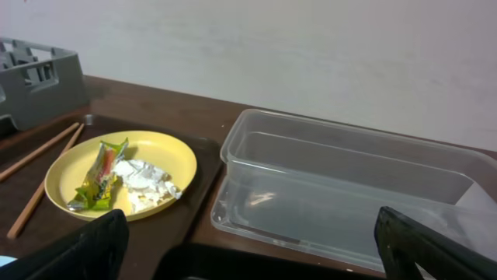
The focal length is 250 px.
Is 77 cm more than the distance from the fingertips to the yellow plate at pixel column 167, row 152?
Yes.

